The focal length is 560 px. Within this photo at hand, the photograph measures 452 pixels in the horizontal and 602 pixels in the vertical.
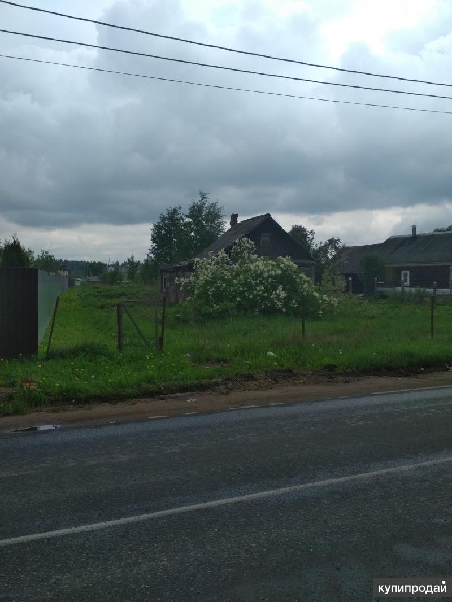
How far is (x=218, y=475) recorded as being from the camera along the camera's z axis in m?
5.64

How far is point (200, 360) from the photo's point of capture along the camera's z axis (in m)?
13.0

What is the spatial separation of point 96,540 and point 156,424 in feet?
12.1

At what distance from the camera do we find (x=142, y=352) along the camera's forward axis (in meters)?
13.0

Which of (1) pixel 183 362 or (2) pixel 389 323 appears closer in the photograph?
(1) pixel 183 362

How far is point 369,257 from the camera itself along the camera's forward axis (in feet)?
174

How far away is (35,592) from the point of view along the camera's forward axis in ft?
11.6

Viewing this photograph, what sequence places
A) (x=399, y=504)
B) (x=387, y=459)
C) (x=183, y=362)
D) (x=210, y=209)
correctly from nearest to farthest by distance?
(x=399, y=504), (x=387, y=459), (x=183, y=362), (x=210, y=209)

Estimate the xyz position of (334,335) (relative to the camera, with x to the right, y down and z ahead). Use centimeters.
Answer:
(316, 100, 1641)

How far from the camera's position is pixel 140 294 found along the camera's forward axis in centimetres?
4197

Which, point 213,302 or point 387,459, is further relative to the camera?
point 213,302

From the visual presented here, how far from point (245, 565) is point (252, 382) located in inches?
292

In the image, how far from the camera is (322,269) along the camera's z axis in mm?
59344

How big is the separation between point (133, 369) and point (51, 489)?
6.16 metres

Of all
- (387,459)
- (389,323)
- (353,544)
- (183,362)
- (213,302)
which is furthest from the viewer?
(213,302)

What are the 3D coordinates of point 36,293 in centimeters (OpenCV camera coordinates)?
(-434, -16, 1287)

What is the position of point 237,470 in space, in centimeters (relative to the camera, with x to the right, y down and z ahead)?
(12, 174, 578)

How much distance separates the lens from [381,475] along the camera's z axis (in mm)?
5598

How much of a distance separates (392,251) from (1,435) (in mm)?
56489

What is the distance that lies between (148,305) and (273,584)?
28.0m

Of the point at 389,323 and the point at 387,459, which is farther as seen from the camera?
the point at 389,323

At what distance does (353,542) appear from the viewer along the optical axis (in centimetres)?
415

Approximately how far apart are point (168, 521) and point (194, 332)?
12.7 m
